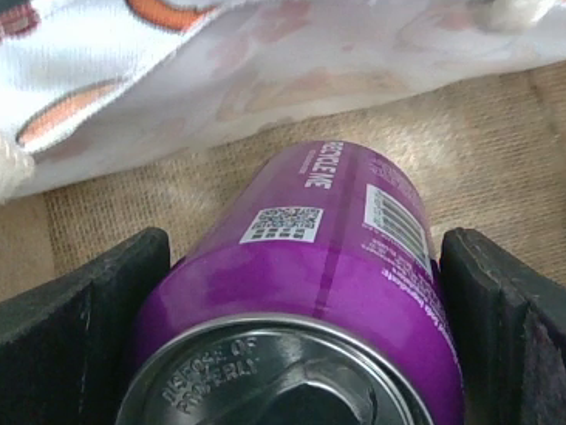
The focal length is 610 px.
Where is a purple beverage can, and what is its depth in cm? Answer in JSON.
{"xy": [293, 405], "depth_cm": 9.5}
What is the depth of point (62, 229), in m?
0.245
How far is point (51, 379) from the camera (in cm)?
8.5
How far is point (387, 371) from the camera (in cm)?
9.5
